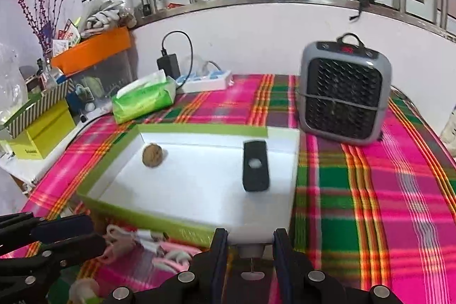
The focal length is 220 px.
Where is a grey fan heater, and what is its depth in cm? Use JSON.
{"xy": [344, 89], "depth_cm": 22.4}
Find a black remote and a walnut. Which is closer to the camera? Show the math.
Black remote: pixel (256, 164), depth ≈ 22.5 cm
Walnut: pixel (152, 158), depth ≈ 25.8 cm
Compare the depths: 22.5 < 25.8
Closer: black remote
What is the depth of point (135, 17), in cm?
46.8
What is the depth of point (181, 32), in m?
0.488
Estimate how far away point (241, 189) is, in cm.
23.3
